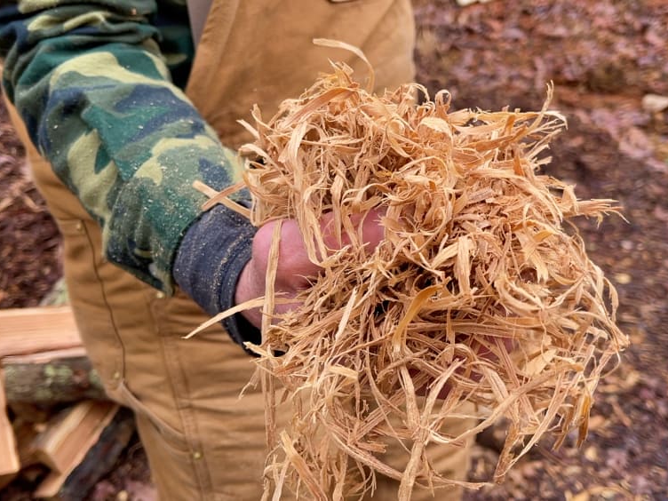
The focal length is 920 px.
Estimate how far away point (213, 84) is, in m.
0.808
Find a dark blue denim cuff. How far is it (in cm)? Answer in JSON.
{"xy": [217, 266], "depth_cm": 62.4}
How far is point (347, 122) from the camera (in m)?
0.552
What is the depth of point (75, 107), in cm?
68.4
